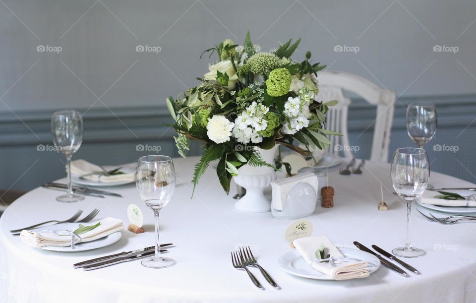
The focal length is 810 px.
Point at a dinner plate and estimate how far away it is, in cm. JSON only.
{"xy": [309, 272], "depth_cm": 142.7}
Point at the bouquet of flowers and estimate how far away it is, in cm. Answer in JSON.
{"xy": [251, 107], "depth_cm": 169.1}
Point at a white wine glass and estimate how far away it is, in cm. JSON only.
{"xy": [156, 197], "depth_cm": 149.0}
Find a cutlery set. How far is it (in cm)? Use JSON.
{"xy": [118, 258], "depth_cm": 152.0}
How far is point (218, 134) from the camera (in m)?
1.69
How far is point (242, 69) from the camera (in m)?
1.76
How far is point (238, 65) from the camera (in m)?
1.80
